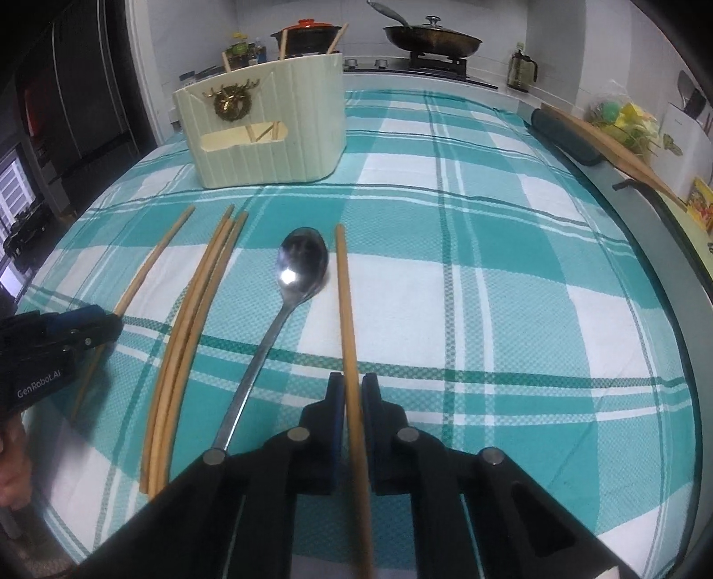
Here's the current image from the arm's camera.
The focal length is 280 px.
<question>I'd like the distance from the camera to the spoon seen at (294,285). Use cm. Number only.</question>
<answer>15.3</answer>
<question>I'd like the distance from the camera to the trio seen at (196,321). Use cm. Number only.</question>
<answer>14.5</answer>
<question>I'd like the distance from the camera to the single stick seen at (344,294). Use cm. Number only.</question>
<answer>15.6</answer>
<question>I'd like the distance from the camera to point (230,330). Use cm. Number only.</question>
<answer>14.5</answer>
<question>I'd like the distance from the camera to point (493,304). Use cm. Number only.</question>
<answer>15.2</answer>
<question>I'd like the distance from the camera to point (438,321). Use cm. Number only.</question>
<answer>14.6</answer>
